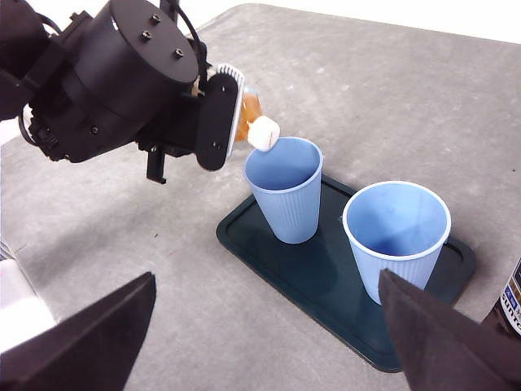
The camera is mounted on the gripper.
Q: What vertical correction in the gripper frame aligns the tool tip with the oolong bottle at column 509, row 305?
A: Down 82 mm
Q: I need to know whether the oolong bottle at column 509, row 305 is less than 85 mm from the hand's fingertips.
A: No
